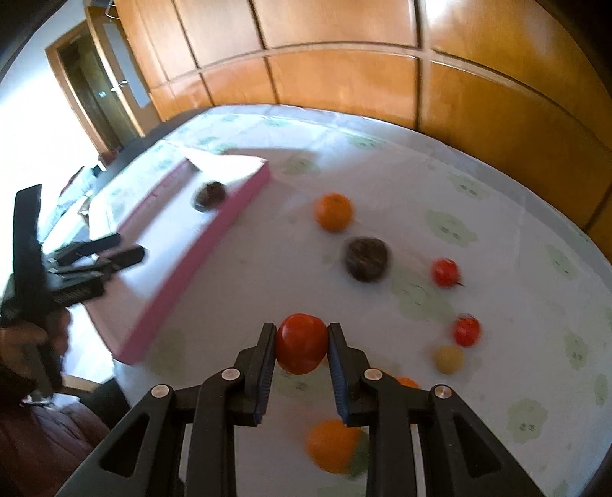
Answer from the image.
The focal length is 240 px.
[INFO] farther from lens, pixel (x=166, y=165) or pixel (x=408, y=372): pixel (x=166, y=165)
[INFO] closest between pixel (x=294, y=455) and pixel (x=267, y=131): pixel (x=294, y=455)
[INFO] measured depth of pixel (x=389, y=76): 29.0 cm
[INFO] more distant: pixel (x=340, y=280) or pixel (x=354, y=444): pixel (x=340, y=280)
